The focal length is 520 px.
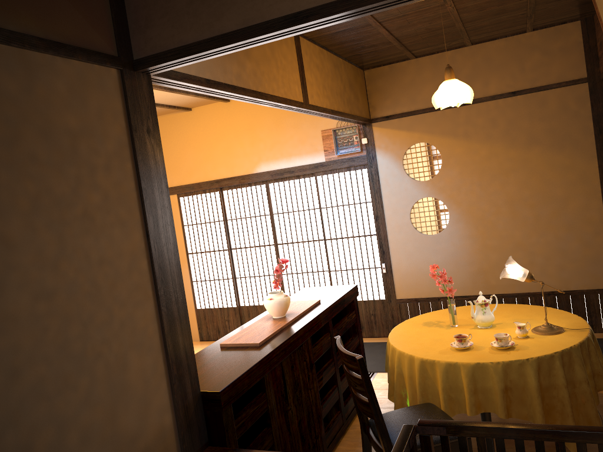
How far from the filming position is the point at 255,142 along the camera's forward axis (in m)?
6.42

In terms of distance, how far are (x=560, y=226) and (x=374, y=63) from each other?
8.29ft

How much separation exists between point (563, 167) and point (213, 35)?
4.23 m

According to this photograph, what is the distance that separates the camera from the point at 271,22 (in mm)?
1992

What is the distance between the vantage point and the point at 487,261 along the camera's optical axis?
5.49 m

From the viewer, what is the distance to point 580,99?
5.02 meters

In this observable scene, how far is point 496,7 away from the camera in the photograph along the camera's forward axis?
4199 millimetres

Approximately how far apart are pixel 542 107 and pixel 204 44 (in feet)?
13.5

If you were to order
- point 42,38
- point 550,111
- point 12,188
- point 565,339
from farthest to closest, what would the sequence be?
point 550,111
point 565,339
point 42,38
point 12,188

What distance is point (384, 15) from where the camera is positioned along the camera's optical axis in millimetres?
3973

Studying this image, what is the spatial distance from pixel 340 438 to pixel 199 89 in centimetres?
255

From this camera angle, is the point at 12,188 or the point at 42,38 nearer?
the point at 12,188

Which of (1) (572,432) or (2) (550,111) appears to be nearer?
(1) (572,432)

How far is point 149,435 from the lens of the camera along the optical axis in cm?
211

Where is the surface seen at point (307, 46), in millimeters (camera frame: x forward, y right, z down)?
(4276, 51, -1350)

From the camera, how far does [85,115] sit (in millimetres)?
1993

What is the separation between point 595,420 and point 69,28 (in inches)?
132

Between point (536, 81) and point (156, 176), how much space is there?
425 centimetres

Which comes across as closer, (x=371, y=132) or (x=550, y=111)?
(x=550, y=111)

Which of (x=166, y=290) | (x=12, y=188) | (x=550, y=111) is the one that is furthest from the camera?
(x=550, y=111)

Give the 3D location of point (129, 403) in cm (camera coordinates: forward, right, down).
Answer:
(203, -67, 75)

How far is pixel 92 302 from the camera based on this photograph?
192cm

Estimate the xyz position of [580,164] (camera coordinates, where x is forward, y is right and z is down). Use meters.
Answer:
(5.07, 2.71, -0.45)
